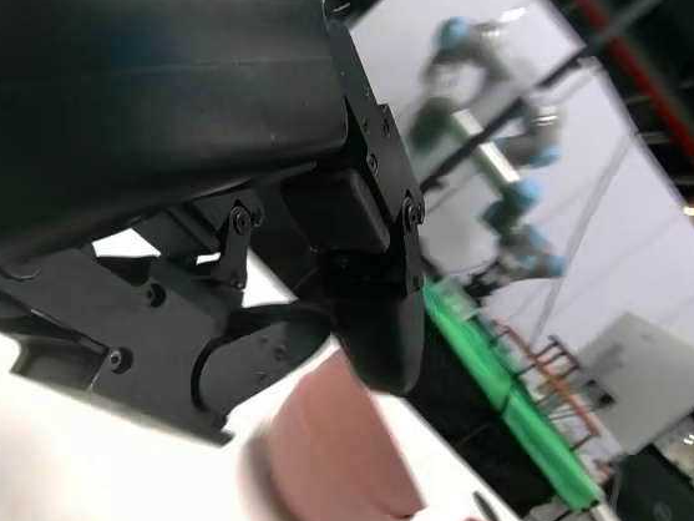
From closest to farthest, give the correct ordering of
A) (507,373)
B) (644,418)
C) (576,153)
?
(507,373)
(644,418)
(576,153)

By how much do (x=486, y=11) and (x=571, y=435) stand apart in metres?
1.690

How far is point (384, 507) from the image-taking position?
27.7 cm

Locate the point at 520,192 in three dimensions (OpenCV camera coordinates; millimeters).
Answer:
(482, -189, 1369)

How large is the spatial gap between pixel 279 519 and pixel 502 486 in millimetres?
961

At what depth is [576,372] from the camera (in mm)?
1386

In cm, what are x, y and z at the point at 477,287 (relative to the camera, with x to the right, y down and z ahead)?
(39.9, 8.2, 149.6)

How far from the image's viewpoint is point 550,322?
7.050 feet

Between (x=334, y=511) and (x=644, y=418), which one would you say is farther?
(x=644, y=418)

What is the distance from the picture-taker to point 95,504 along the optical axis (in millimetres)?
209

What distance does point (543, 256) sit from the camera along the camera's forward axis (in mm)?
1567

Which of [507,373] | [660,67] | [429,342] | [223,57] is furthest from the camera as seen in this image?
[660,67]

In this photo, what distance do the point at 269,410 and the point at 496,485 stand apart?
0.905 meters

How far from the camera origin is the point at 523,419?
1.067 meters

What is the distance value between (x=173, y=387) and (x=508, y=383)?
1154 millimetres

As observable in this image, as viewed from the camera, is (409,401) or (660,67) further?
(660,67)

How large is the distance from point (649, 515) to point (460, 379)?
0.980 meters

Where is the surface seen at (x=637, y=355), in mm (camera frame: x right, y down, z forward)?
(988, 325, 1640)

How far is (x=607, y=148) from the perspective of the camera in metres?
2.026

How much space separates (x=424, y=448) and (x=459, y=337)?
0.422m

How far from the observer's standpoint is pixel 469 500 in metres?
0.645

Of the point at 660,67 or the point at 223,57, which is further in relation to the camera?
the point at 660,67

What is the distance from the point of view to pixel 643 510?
1.490m
